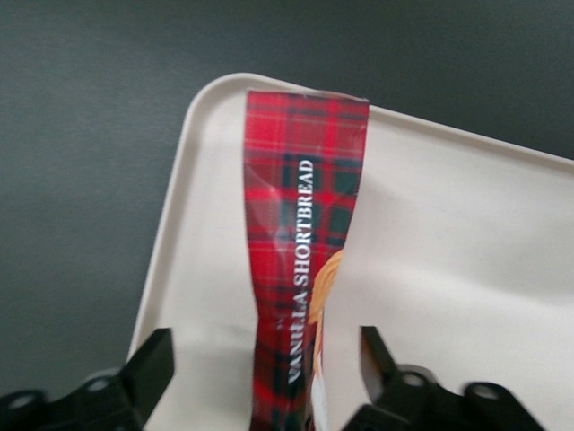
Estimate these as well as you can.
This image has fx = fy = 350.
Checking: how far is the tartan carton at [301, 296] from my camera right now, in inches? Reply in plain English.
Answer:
From where the picture was taken, the tartan carton at [301, 296] is about 4.2 in away.
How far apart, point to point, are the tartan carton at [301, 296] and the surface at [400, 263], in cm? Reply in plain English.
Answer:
The distance of the tartan carton at [301, 296] from the surface at [400, 263] is about 13.4 cm.
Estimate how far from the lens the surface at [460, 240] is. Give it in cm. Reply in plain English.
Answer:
The distance between the lens and the surface at [460, 240] is 22.4 cm.
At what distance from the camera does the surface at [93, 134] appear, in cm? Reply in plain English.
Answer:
In this image, the depth of the surface at [93, 134] is roughly 20.8 cm.
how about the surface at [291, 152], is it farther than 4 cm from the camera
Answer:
yep
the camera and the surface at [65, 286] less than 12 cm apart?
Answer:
nope
